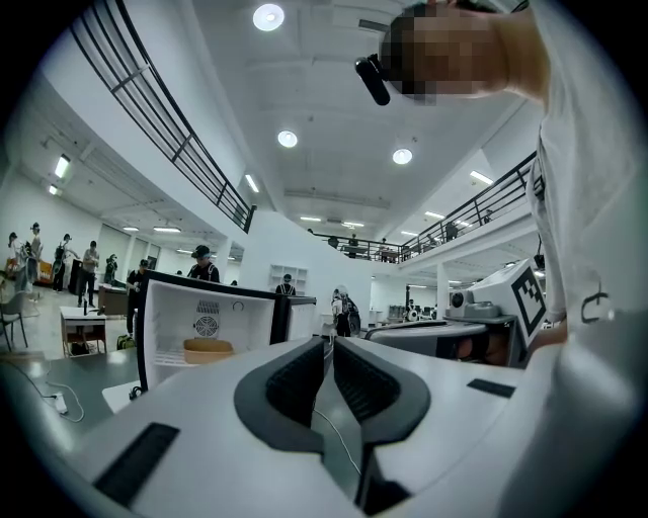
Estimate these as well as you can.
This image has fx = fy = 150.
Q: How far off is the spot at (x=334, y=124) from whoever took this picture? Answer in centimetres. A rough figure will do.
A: Somewhere near 299 cm.
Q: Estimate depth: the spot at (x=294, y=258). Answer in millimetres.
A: 4210 mm or so.
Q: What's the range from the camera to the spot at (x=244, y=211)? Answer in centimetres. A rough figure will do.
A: Depth: 422 cm.
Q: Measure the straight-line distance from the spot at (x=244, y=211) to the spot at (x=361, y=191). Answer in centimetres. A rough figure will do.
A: Best guess: 398 cm.
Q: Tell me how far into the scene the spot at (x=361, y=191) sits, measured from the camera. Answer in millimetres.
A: The spot at (x=361, y=191) sits about 5081 mm away.
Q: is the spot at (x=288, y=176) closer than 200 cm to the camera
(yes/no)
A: No
